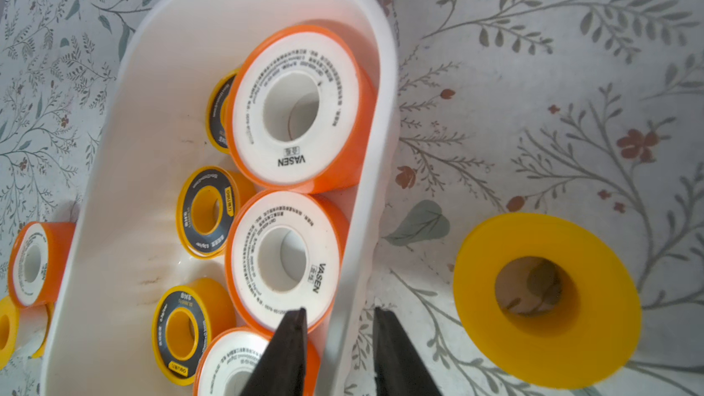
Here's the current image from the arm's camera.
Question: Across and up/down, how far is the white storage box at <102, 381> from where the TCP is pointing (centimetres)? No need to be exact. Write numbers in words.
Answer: Fourteen centimetres left, ten centimetres down.

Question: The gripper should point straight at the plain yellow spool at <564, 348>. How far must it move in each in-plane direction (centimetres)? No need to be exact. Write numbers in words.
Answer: Eight centimetres right, one centimetre down.

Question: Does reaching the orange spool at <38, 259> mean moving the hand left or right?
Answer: Left.

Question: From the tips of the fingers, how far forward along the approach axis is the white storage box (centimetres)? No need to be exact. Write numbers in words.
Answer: Four centimetres.

